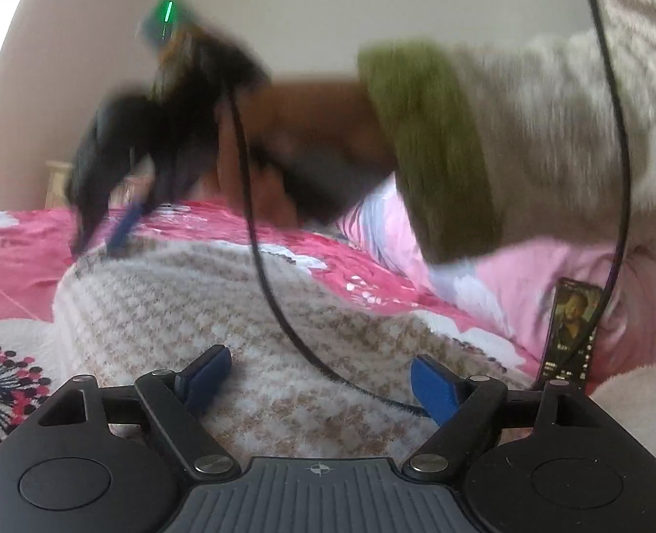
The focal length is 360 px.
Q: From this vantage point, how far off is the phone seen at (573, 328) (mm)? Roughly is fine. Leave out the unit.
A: 399
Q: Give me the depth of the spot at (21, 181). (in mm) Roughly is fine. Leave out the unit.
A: 1138
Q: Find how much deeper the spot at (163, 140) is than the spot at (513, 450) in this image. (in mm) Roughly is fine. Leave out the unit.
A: 126
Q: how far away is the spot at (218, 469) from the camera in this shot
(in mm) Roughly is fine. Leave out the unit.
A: 60
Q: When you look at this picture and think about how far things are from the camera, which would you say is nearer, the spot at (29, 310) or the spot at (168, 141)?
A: spot at (168, 141)
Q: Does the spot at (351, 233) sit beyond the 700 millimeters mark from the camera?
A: yes
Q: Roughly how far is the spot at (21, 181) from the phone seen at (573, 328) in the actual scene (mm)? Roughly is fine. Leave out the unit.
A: 1861
